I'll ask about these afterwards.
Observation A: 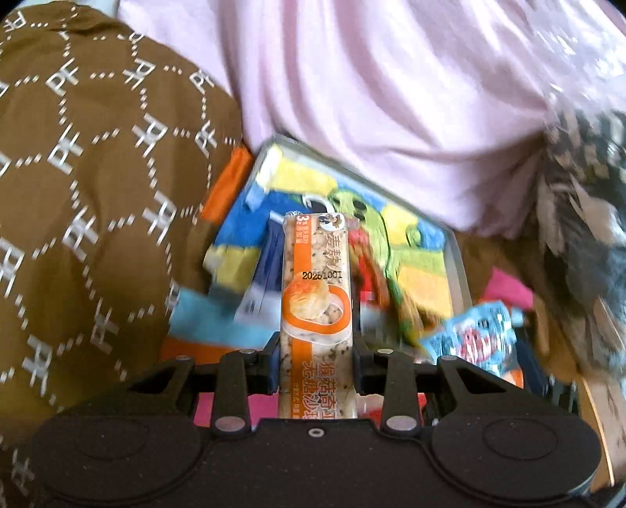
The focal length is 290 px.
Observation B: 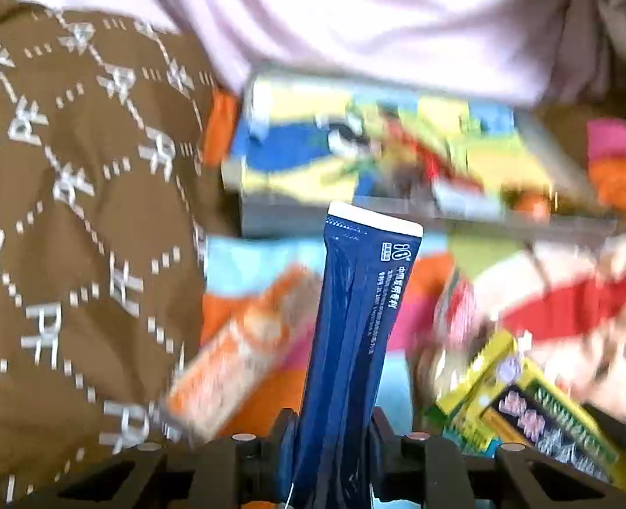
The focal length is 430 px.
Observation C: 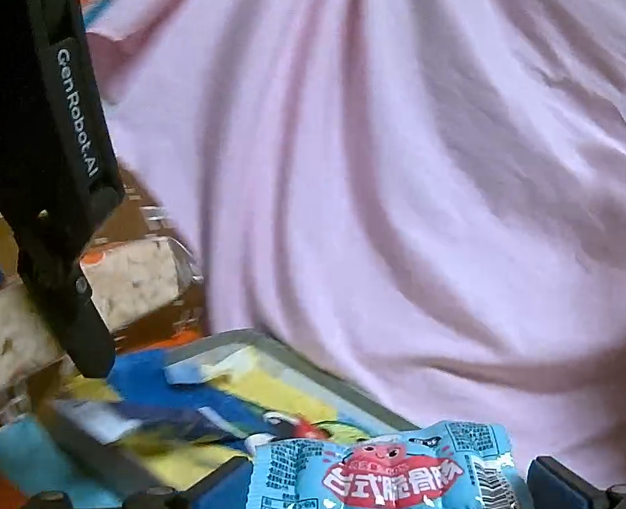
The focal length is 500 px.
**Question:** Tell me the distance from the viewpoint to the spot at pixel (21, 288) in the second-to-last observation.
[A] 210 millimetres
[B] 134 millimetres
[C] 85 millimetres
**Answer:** [A]

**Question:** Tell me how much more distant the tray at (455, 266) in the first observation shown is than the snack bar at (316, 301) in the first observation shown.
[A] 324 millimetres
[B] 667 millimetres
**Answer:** [A]

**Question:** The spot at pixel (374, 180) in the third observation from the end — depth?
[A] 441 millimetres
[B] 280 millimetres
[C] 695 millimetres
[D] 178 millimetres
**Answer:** [A]

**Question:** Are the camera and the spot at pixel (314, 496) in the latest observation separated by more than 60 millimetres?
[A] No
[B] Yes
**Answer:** [B]

